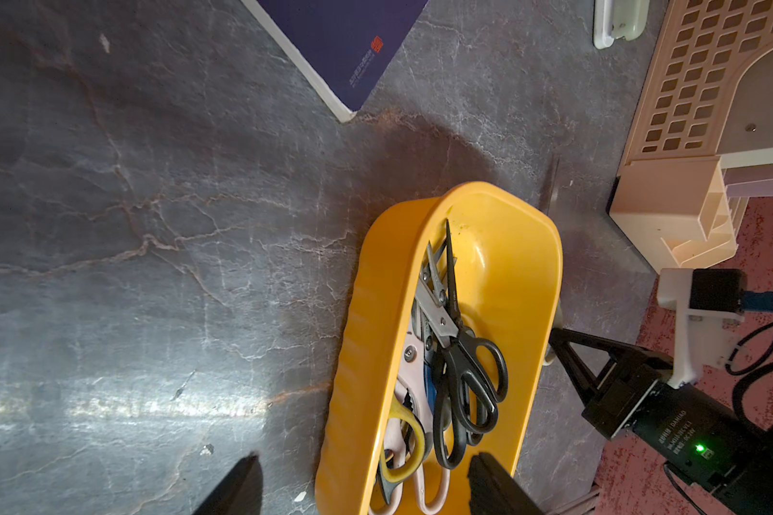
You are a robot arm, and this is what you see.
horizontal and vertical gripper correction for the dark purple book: 12 millimeters left, 119 millimeters up
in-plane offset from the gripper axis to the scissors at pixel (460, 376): 71 millimeters right, 76 millimeters down
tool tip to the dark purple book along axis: 139 millimeters
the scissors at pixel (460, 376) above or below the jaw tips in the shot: above
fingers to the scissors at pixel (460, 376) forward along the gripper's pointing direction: 124 millimeters
